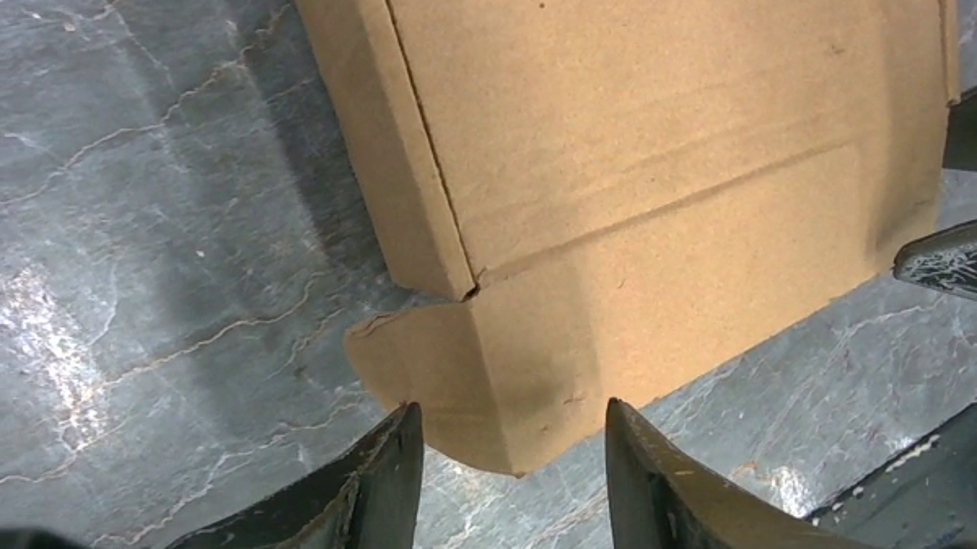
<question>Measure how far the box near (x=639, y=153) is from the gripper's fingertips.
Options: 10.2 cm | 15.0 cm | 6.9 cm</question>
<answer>6.9 cm</answer>
